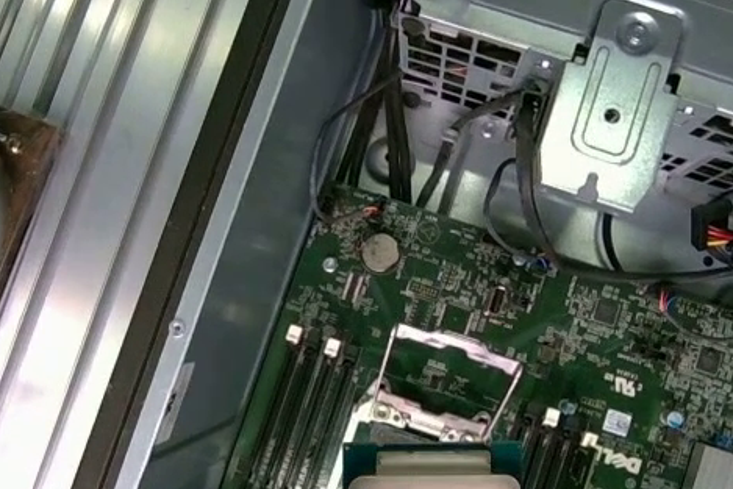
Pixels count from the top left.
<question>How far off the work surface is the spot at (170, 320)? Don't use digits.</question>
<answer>one hundred sixty-seven millimetres</answer>
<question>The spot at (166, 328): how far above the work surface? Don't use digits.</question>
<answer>one hundred sixty-seven millimetres</answer>
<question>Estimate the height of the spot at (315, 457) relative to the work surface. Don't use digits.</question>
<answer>twenty-two millimetres</answer>
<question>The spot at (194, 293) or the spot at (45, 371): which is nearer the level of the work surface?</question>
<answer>the spot at (45, 371)</answer>
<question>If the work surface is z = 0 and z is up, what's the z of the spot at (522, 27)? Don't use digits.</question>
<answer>ninety-six millimetres</answer>
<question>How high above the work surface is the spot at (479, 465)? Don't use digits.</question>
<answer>one hundred eighty-five millimetres</answer>
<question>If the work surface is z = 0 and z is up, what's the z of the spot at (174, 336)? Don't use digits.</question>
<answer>one hundred sixty-seven millimetres</answer>
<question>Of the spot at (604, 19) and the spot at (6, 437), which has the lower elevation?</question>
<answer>the spot at (6, 437)</answer>
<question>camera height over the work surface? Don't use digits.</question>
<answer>three hundred forty-five millimetres</answer>
